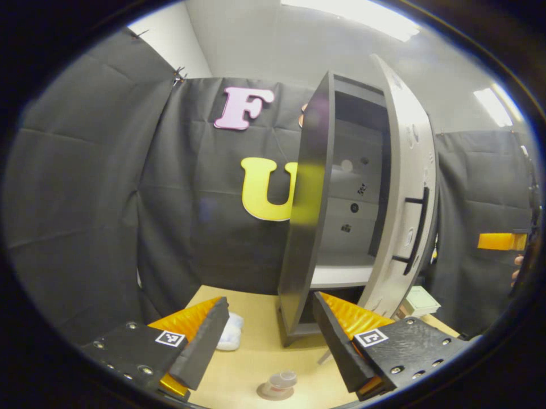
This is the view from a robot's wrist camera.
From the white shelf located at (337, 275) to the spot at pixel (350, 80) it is 67cm.
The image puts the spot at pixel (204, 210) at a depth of 84cm.
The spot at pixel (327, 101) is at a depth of 39cm.
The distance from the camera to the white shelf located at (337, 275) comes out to 48cm.
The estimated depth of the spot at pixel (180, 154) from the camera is 82cm.
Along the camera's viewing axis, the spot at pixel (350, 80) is 38cm out.
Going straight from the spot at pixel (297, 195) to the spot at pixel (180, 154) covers 64cm.
